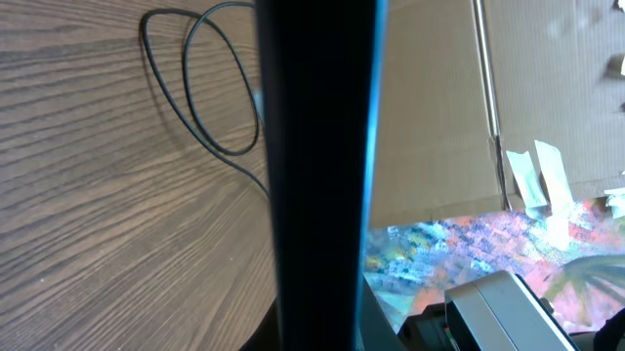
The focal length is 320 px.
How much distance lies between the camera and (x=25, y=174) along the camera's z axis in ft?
0.645

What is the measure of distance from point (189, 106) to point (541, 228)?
971 millimetres

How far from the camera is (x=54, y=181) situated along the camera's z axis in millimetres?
211

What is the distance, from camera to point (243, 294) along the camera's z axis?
388mm

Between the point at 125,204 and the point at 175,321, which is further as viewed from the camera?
the point at 175,321

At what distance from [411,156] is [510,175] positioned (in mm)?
264

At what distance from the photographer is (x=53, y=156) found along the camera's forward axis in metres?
0.213

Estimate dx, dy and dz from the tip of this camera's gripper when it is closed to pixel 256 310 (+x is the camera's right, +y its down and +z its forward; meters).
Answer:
(-0.072, 0.139, 0.311)

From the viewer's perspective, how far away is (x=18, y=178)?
192mm

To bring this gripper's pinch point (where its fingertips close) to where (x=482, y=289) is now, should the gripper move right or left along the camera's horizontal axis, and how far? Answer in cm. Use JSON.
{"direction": "right", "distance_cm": 5.9}

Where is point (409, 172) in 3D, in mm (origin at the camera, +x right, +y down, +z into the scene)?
(276, -12, 912)

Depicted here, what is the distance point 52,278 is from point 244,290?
223 millimetres

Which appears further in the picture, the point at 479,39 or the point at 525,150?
the point at 525,150

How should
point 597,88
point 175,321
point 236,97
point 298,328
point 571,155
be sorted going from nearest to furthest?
point 298,328
point 175,321
point 236,97
point 597,88
point 571,155

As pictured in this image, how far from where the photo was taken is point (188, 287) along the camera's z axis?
0.306 m

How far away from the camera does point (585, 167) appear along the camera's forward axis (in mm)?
801

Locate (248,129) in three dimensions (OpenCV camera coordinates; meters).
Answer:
(-0.098, -0.071, 0.480)

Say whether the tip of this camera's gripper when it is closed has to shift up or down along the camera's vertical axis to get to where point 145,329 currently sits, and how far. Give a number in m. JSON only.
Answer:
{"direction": "down", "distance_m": 0.089}

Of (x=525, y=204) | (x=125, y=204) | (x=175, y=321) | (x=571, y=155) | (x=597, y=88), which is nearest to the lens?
(x=125, y=204)

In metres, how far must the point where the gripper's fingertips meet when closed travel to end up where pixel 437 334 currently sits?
0.094

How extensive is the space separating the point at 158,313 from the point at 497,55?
2.854 feet

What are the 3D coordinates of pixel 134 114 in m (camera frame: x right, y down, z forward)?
(-0.161, -0.056, 0.284)

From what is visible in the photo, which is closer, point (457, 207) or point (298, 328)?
point (298, 328)

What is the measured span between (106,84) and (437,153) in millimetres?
802

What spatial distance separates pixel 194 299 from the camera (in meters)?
0.310

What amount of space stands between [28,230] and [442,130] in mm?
857

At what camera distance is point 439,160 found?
88.1 centimetres
